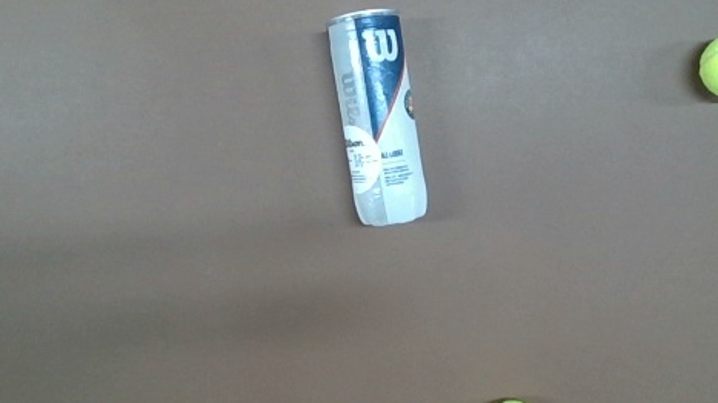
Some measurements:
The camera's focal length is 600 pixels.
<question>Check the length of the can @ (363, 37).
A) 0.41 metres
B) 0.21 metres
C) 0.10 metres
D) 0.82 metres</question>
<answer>B</answer>
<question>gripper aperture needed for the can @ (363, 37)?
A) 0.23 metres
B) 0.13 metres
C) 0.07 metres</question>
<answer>C</answer>
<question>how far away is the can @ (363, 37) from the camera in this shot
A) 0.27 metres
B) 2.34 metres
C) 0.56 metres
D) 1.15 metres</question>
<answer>C</answer>
